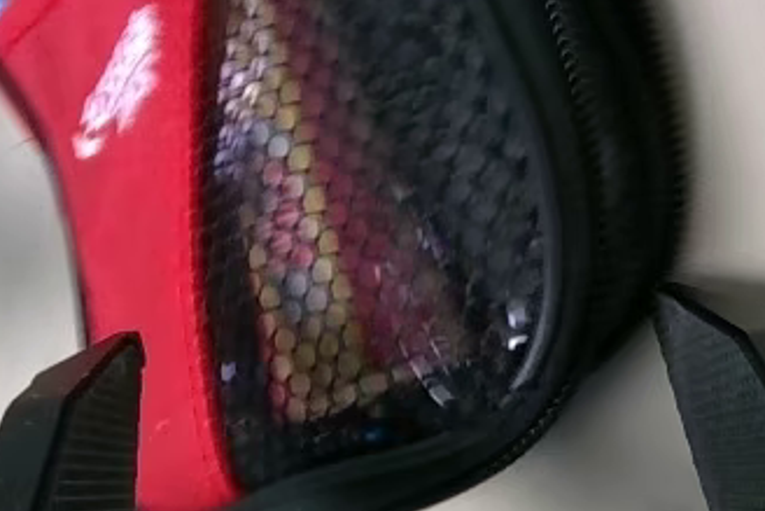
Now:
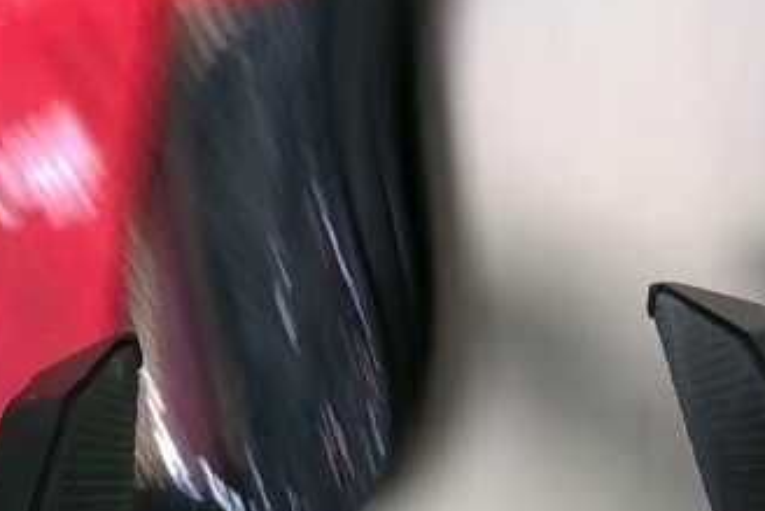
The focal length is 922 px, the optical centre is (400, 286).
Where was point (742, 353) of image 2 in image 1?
on the gripper
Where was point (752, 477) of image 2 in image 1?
on the gripper
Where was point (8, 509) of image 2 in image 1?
on the gripper
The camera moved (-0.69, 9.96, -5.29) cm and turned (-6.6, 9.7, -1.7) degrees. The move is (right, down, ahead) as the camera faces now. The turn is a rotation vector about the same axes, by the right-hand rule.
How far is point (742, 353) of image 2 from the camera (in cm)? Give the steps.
Match in image 1: it moves with the camera, so can't triangulate
Depth by eye ≈ 10.5 cm
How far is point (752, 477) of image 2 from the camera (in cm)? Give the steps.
Match in image 1: it moves with the camera, so can't triangulate
Depth by eye ≈ 10.3 cm
